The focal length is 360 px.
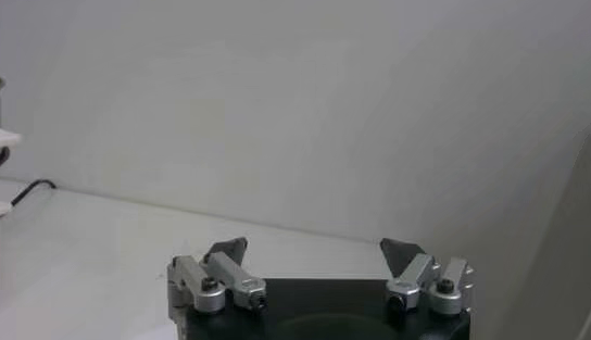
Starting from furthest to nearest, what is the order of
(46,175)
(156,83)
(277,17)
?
(46,175) → (156,83) → (277,17)

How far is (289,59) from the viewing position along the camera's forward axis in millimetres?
559

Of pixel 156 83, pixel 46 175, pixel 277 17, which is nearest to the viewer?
pixel 277 17

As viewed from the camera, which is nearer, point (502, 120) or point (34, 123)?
point (502, 120)

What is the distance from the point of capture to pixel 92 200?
623 mm

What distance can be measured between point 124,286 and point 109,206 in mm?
230

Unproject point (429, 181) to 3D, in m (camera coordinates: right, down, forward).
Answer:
(0.228, 0.020, 0.603)

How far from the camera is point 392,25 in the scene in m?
0.534

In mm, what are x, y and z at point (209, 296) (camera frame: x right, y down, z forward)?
(-34, 49, 140)

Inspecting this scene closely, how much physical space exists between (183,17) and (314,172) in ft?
1.072

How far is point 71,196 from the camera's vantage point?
62.9 centimetres

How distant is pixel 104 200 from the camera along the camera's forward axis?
2.067 ft

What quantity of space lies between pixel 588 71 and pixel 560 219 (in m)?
0.250

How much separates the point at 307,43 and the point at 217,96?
0.554 ft

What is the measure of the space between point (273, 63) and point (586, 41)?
0.477 m

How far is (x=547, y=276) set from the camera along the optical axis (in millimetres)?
635

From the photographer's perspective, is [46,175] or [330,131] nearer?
[330,131]

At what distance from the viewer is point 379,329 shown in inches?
5.24

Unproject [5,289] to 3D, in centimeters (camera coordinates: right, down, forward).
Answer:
(-31.7, 13.0, 39.2)

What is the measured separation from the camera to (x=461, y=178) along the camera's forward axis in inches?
23.55

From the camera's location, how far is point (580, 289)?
0.599m

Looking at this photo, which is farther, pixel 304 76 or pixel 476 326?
pixel 476 326

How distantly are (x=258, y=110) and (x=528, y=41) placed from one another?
16.97 inches
